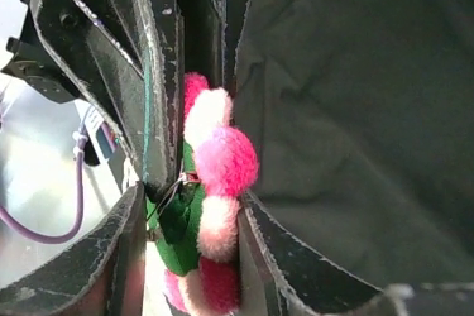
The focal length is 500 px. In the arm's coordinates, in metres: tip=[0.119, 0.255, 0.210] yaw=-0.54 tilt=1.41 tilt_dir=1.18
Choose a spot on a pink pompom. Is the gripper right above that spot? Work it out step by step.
Pink pompom: at (226, 159)
Where the gripper would land: (191, 197)
Error right in the image ~ 0.027 m
Error up in the image ~ -0.001 m
Image right, in the arm's axes = (cos(yaw), sin(yaw)) = (cos(-0.54), sin(-0.54)) = (0.858, -0.514)
Image up, in the arm's axes = (-sin(yaw), cos(yaw)) = (0.514, 0.858)
Move = error right * image right + error up * image up = 0.027 * (0.858, -0.514) + (-0.001) * (0.514, 0.858) = (0.023, -0.015) m
New position = tip + move = (0.119, 0.255) + (0.023, -0.015) = (0.142, 0.240) m
Distance to move = sqrt(0.023**2 + (-0.015)**2) = 0.027 m
Lined up (within 0.02 m)? 0.027 >= 0.02, so no
